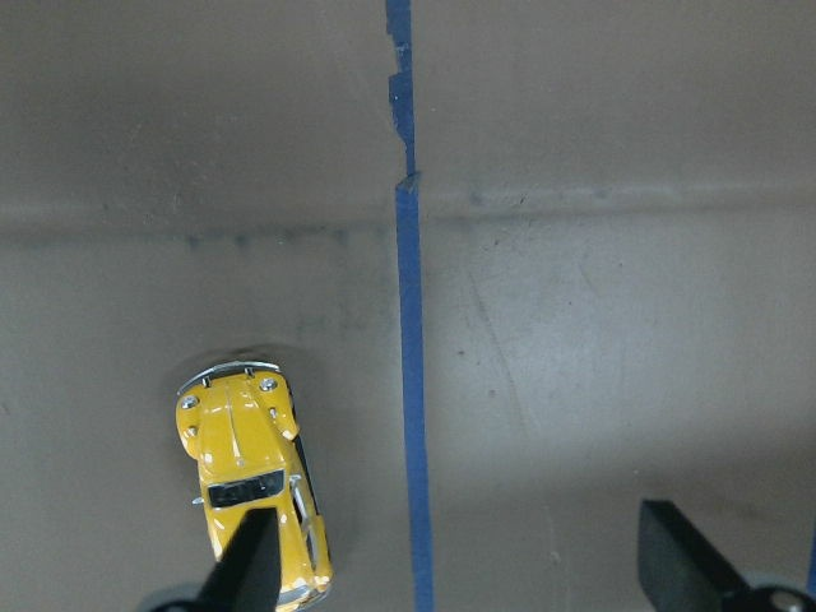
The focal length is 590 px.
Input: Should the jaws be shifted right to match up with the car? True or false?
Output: false
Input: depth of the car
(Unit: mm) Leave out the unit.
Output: 246
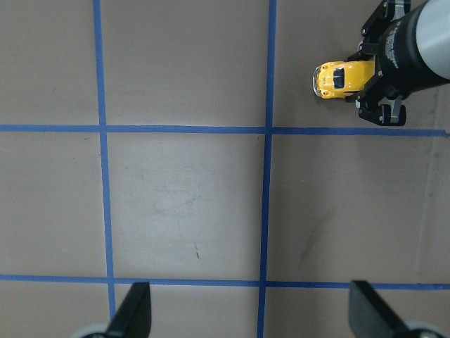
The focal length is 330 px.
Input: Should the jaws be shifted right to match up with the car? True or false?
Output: true
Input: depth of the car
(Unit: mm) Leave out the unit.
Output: 393
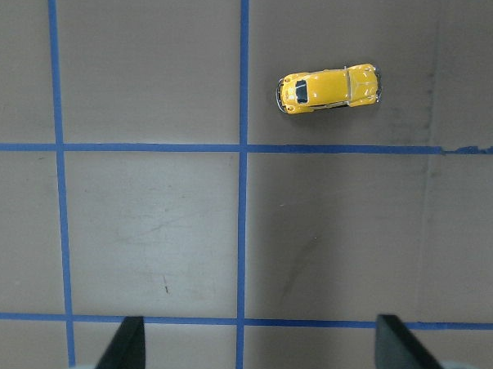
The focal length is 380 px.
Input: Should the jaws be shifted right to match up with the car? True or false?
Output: true
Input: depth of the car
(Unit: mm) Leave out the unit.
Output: 427
